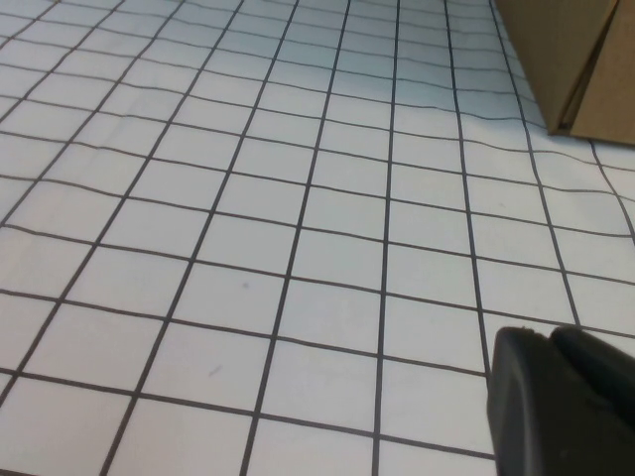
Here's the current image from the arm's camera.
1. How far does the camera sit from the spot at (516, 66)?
~20.1 inches
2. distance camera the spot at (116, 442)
~8.7 inches
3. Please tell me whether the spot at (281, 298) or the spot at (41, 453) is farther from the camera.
the spot at (281, 298)
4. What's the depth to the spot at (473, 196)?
~14.3 inches
